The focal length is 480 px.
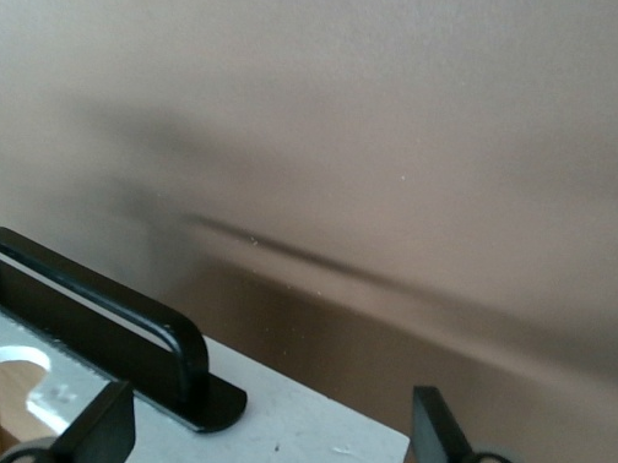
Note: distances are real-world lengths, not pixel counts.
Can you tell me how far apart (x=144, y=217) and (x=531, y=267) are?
0.30 meters

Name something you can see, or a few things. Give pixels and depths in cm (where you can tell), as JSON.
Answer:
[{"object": "handle", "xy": [98, 308]}, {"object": "panel", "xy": [305, 442], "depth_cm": 18.8}]

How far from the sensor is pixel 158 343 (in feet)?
0.73

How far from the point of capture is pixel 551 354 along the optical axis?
0.864 ft

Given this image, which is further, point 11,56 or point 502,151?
point 11,56

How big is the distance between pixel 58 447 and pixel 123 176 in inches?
12.66

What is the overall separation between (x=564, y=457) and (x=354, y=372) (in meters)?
0.14

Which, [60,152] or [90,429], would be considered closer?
[90,429]

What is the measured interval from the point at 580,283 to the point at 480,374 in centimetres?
8.3

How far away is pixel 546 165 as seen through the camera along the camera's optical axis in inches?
9.34

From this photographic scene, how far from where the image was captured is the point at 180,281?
0.41 metres

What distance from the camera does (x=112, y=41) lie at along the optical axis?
0.36m

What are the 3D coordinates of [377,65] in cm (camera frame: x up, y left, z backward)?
(9.4, -3.8, -26.5)

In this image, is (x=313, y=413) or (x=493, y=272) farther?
(x=493, y=272)

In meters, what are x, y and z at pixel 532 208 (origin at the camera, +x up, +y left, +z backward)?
(0.012, -0.116, -0.246)

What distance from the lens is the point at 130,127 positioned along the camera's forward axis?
1.253 ft

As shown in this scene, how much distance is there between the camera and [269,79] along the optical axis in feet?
0.99

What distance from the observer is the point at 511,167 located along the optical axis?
0.24 metres
